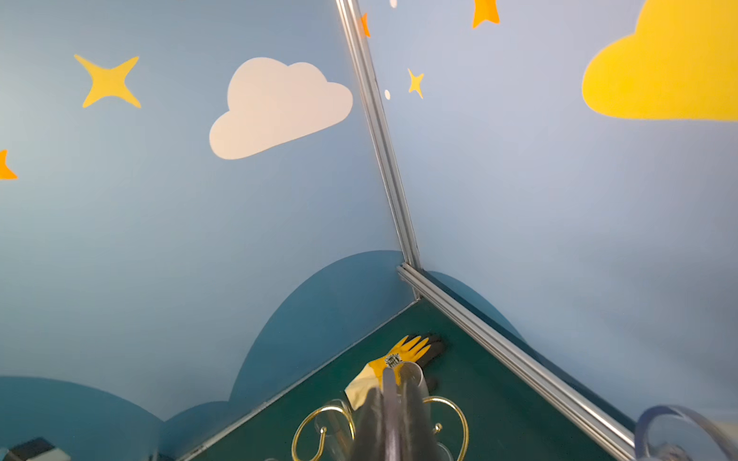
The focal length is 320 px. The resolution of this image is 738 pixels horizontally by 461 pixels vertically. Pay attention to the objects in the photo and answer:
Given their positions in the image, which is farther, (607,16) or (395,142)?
(395,142)

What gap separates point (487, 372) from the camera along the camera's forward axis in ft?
2.17

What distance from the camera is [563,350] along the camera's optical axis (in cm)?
52.5

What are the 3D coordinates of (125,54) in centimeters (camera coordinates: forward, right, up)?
(55.1, -41.1, 28.0)

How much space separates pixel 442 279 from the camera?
32.91 inches

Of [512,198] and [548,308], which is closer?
[512,198]

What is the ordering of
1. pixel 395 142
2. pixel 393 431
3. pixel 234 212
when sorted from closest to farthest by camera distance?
pixel 393 431
pixel 234 212
pixel 395 142

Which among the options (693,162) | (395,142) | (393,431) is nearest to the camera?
(393,431)

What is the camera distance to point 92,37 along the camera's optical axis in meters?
0.53

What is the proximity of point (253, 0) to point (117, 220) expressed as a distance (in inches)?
18.18

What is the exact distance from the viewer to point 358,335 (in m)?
0.92

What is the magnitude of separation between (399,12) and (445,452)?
0.72 metres

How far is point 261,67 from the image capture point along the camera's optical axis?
641 millimetres

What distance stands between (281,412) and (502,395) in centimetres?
48.4

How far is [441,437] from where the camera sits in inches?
23.12

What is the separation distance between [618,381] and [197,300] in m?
0.78

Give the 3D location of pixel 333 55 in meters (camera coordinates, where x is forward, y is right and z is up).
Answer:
(0.691, -0.075, 0.360)

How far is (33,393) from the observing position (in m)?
0.63

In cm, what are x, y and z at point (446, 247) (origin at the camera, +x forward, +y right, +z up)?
(74.3, 18.5, -3.6)

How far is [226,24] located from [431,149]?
44.7cm

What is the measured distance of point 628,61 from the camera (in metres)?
0.28

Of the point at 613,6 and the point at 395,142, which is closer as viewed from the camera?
the point at 613,6

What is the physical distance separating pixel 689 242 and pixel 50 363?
3.238ft
